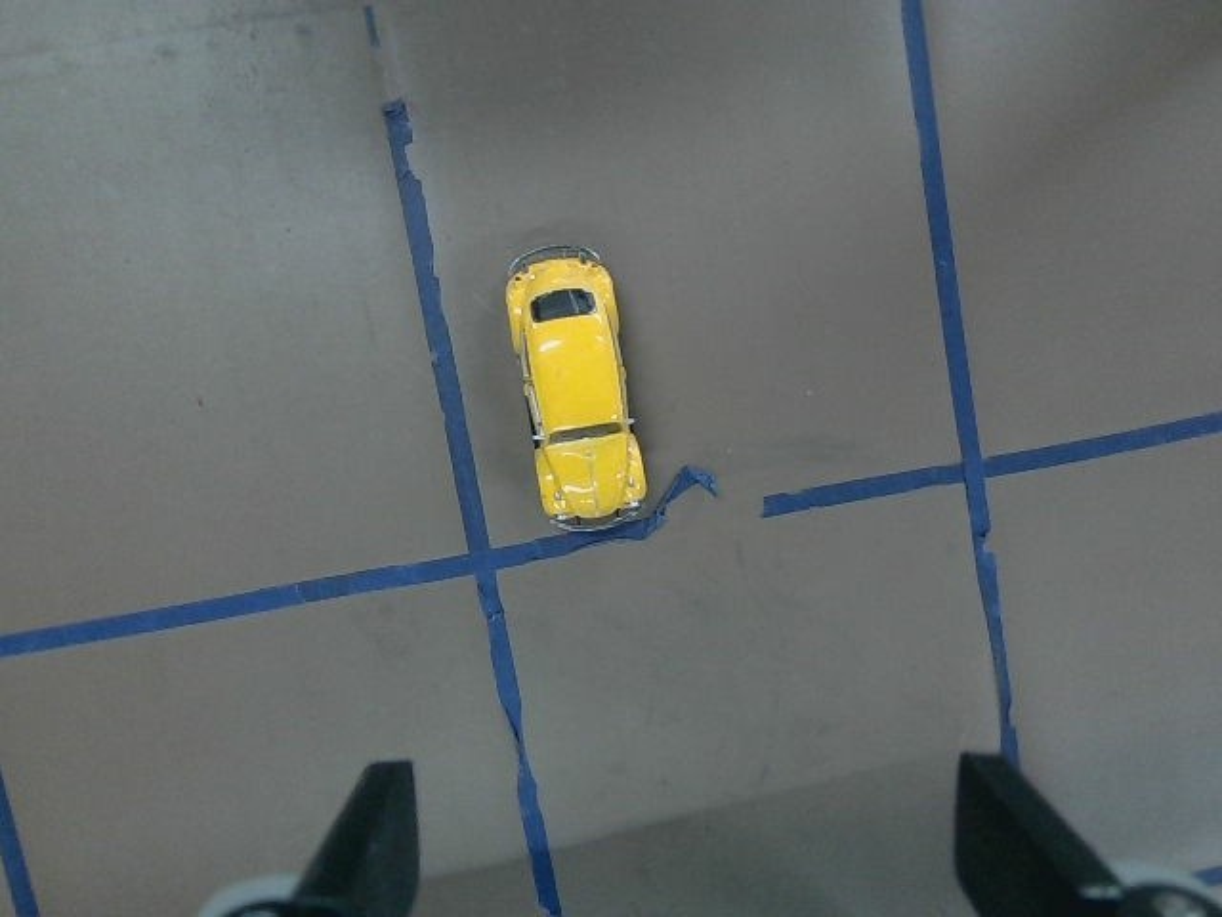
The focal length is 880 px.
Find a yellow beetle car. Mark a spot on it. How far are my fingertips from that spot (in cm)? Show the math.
Where the fingertips would meet: pixel (682, 784), depth ≈ 16.0 cm
Yellow beetle car: pixel (558, 291), depth ≈ 37.4 cm
Forward = object depth − fingertip depth = 37.4 − 16.0 = 21.4 cm
Right of the fingertips ≈ -3.8 cm
Down from the fingertips ≈ -12.8 cm
Total distance = √(forward² + right² + down²) = √(21.4² + (-3.8)² + (-12.8)²) = 25.2 cm
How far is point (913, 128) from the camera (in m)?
0.412
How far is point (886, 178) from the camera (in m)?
0.413
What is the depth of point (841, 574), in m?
0.428
